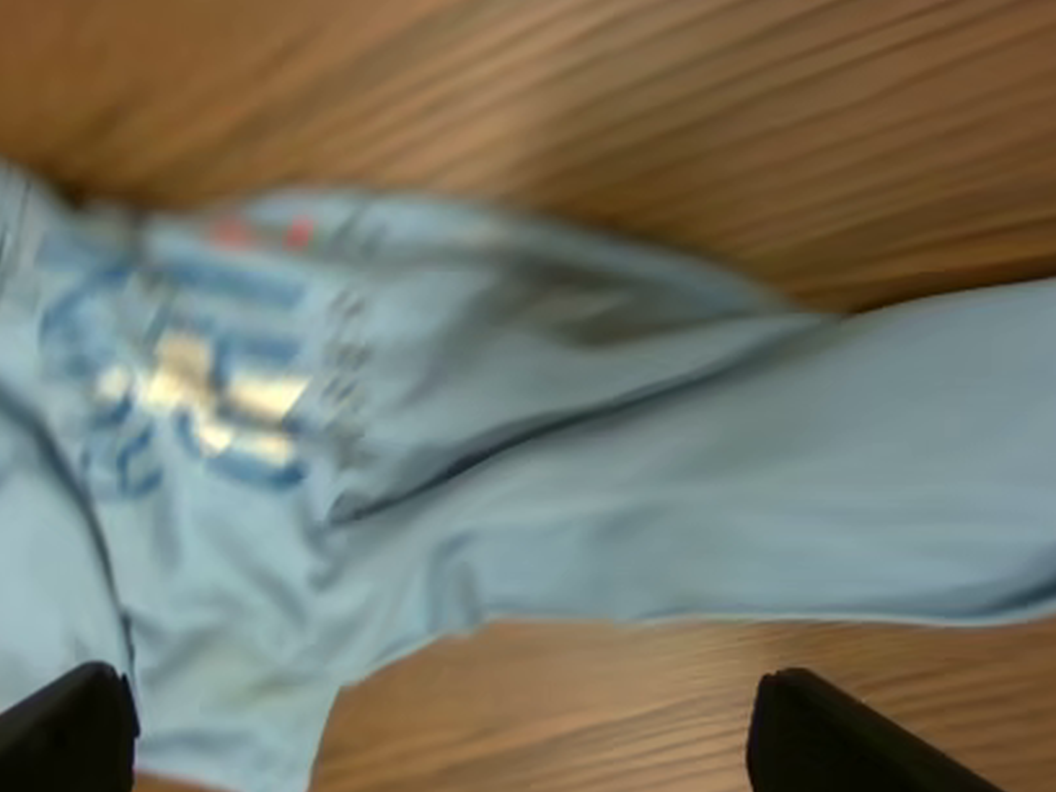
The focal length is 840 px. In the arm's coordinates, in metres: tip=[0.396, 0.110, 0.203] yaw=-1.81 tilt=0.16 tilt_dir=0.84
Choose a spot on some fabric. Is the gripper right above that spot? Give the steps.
Fabric: at (288, 430)
Spot straight below the gripper: (527, 300)
Gap right in the image ≈ -0.087 m
Gap up in the image ≈ -0.053 m
Image right, in the arm's axes = (cos(yaw), sin(yaw)) = (cos(-1.81), sin(-1.81)) = (-0.237, -0.972)
Image up, in the arm's axes = (-sin(yaw), cos(yaw)) = (0.972, -0.237)
Move = gap right × image right + gap up × image up = -0.087 × (-0.237, -0.972) + (-0.053) × (0.972, -0.237) = (-0.031, 0.097) m
Target = tip + move = (0.396, 0.110) + (-0.031, 0.097) = (0.365, 0.207) m
Distance to move = √((-0.031)² + 0.097²) = 0.102 m
Lined up (within 0.02 m)? 0.102 ≥ 0.02, so no
